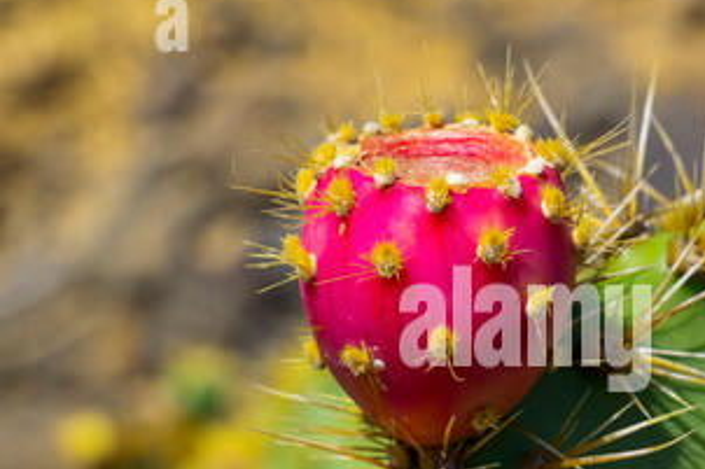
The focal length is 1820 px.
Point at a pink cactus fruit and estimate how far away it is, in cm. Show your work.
Location: (428, 241)
Opposite edges: (412, 444), (440, 124)
Size in pixels = sqrt((440 - 412)**2 + (444 - 124)**2) = 321 px
Real size ~ 4.8 cm
Depth = focal length * real size / size in pixels = 1820 * 4.8 / 321 = 27.2 cm
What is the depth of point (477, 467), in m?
0.297
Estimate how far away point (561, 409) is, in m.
0.312
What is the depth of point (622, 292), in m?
0.319
